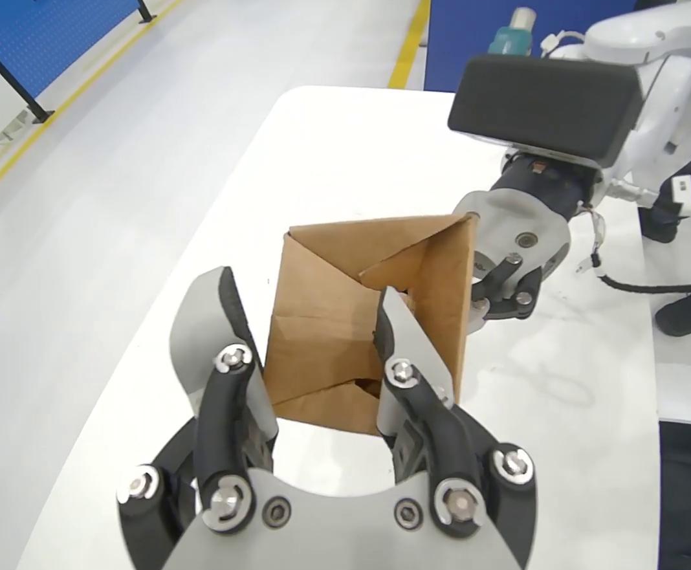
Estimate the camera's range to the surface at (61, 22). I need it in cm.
roughly 197.0 cm
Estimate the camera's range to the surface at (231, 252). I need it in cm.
roughly 43.8 cm
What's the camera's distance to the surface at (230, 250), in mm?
roughly 441 mm
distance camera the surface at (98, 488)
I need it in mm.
roughly 304 mm
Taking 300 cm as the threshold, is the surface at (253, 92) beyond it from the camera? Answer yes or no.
no
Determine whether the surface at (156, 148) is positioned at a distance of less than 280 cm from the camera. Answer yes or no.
yes
